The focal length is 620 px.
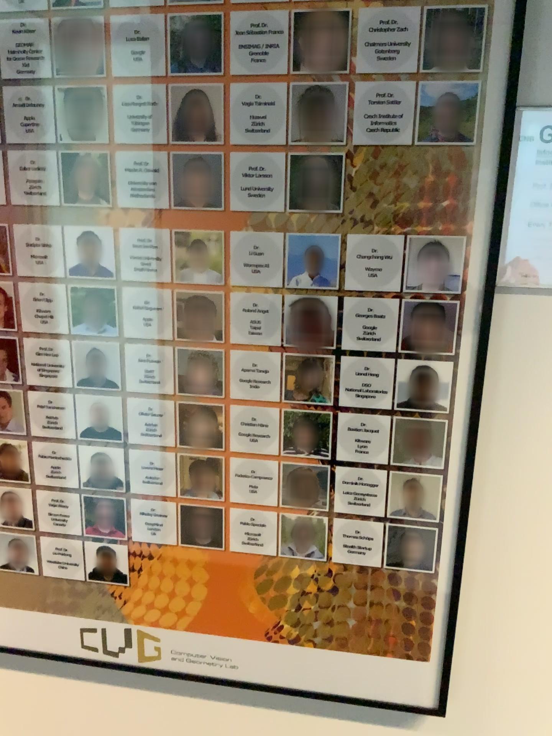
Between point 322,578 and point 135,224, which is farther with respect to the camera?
point 322,578

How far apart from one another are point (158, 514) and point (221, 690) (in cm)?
33

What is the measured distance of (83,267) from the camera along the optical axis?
0.85 meters

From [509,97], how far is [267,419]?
1.66ft

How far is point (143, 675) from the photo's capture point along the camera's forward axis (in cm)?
104

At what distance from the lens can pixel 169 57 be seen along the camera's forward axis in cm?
76

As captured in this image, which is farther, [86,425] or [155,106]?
[86,425]

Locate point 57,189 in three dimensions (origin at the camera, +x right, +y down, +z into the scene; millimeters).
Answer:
(-293, -229, 830)

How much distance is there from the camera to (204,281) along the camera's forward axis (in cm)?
83

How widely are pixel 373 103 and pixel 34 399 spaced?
0.63m

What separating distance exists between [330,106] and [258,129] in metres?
0.09

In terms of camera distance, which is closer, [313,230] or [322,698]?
[313,230]

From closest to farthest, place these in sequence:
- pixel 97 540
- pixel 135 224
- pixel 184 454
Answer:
1. pixel 135 224
2. pixel 184 454
3. pixel 97 540

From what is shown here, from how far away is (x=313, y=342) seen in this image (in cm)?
82

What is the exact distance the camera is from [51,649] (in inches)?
40.4

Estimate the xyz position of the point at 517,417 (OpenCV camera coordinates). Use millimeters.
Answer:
(325, 76, 826)

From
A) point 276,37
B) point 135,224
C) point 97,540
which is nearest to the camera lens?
point 276,37

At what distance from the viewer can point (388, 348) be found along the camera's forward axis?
81 cm

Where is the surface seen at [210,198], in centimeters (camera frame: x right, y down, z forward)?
(-8, -21, 80)

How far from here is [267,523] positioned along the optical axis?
2.95 feet

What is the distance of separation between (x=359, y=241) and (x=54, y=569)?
2.29 ft

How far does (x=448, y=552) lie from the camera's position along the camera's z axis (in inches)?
34.3

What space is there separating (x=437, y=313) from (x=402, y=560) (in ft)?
1.18
